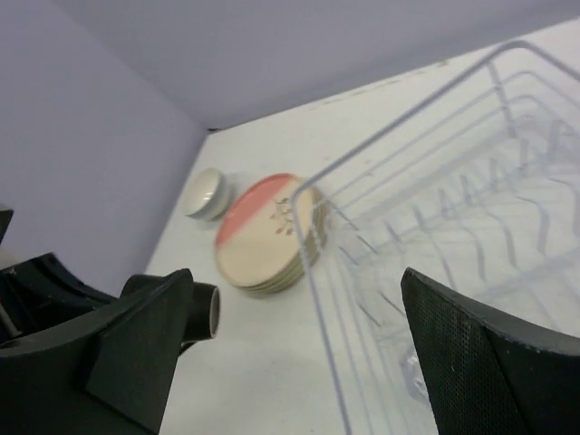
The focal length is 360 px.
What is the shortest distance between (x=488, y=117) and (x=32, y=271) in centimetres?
53.3

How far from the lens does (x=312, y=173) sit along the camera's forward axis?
0.64 m

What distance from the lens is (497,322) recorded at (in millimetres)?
87

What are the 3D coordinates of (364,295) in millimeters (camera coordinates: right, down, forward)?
(87, 94, 459)

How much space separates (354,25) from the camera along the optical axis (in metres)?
0.59

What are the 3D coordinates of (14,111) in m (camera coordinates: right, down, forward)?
(-0.566, -0.222, 0.703)

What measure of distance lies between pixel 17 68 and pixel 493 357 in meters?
0.94

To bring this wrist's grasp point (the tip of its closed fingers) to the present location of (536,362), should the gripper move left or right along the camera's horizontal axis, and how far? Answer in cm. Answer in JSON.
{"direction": "right", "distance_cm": 4.4}

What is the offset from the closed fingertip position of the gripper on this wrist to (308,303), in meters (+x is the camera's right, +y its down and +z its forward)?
(0.018, 0.096, 0.360)

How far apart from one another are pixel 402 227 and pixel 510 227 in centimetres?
12.6

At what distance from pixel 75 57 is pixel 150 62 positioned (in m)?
0.16

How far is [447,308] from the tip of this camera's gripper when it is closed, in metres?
0.07

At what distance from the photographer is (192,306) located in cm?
30.4

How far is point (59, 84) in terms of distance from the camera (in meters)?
0.76

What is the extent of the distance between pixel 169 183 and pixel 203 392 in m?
0.58

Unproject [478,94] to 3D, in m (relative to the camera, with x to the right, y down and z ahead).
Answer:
(0.254, -0.180, 0.496)

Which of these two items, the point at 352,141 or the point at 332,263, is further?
the point at 352,141

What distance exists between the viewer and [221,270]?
596 mm

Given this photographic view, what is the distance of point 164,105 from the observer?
0.95 m

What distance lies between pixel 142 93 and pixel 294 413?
829mm

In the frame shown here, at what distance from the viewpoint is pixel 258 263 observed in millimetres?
553

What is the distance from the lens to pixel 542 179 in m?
0.39

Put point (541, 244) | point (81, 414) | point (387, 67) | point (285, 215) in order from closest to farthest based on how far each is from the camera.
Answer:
point (81, 414) < point (541, 244) < point (285, 215) < point (387, 67)

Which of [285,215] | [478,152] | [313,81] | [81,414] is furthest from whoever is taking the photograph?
[313,81]

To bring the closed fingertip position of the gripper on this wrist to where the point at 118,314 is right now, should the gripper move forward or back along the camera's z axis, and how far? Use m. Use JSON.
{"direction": "back", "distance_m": 0.055}

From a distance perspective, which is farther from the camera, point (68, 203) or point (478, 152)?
point (68, 203)

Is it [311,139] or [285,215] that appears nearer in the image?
[285,215]
